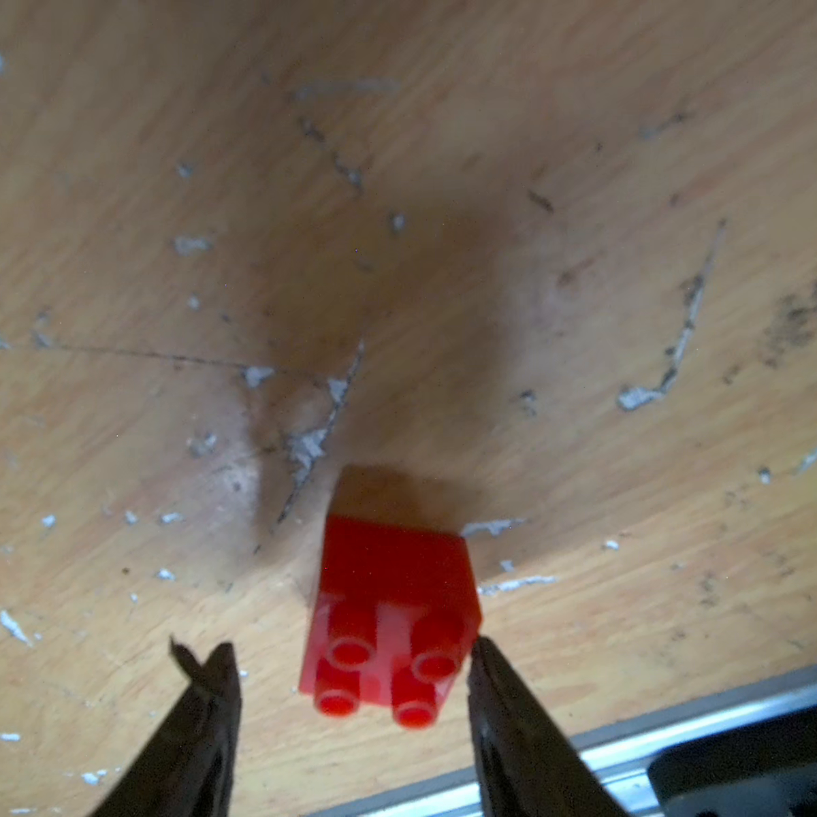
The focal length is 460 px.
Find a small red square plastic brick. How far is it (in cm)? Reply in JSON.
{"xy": [395, 617], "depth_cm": 8.2}
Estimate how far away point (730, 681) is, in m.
0.119
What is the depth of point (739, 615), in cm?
10.7
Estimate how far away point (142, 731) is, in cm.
14.2
